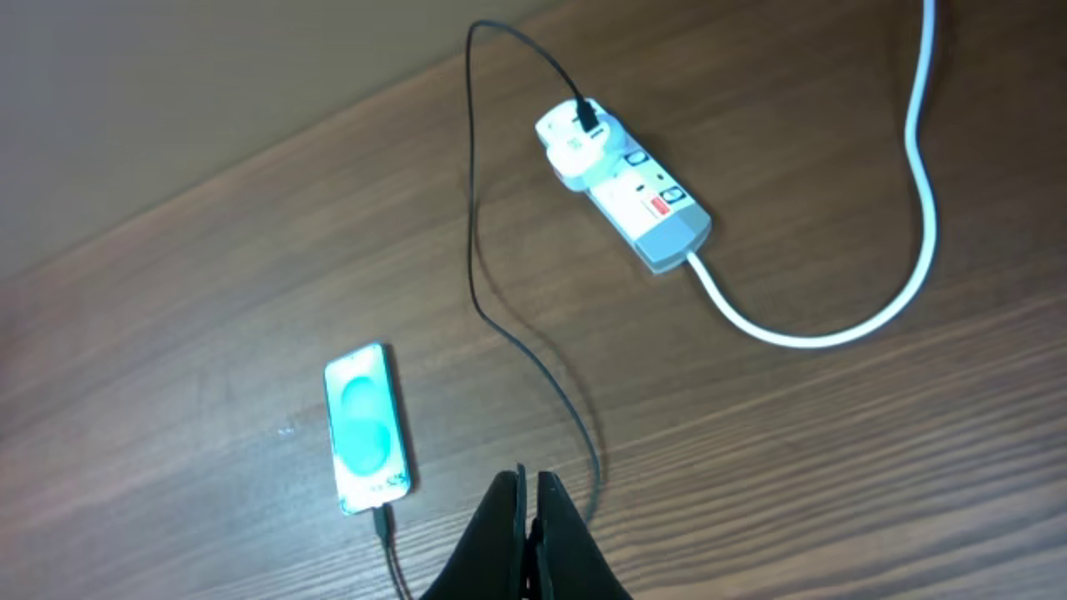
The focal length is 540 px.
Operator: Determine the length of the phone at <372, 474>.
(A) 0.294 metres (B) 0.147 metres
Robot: (B)
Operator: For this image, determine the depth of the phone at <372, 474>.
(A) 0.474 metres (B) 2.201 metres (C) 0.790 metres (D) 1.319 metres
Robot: (A)
